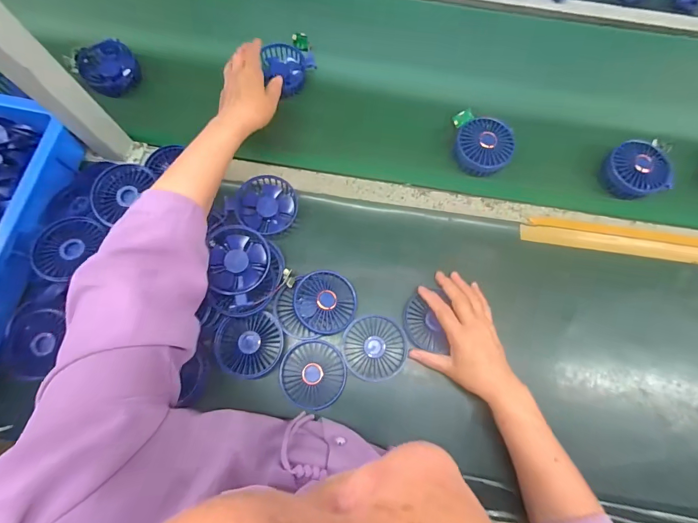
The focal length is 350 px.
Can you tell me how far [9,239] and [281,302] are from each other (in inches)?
13.19

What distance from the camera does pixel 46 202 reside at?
466 millimetres

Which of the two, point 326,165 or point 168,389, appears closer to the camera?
point 168,389

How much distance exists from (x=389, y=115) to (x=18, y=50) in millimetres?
548

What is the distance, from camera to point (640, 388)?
1.564ft

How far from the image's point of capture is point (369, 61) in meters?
0.725

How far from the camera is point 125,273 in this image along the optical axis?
0.963ft

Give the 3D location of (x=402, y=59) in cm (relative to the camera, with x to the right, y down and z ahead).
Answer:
(10.8, -40.9, 71.5)

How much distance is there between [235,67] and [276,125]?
6.18 inches

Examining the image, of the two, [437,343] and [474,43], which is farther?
[474,43]

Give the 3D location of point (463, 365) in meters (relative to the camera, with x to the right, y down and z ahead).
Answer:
(0.142, 0.130, 0.439)

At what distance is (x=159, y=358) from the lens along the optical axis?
296 millimetres

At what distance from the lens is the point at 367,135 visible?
0.709 m

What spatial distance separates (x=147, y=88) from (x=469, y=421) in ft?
2.843

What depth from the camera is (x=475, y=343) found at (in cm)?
43.1

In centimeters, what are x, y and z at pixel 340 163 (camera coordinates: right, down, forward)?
(-1.7, -19.5, 70.4)

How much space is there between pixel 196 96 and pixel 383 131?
1.536ft

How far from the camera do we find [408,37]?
689 mm

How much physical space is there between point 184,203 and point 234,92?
0.637 feet

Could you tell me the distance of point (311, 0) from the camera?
66.4 centimetres

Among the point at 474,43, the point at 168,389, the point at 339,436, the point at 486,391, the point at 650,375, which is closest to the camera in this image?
the point at 168,389

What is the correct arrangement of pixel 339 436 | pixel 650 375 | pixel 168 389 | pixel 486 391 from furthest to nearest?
pixel 650 375, pixel 486 391, pixel 339 436, pixel 168 389

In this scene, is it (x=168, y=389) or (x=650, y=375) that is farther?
(x=650, y=375)
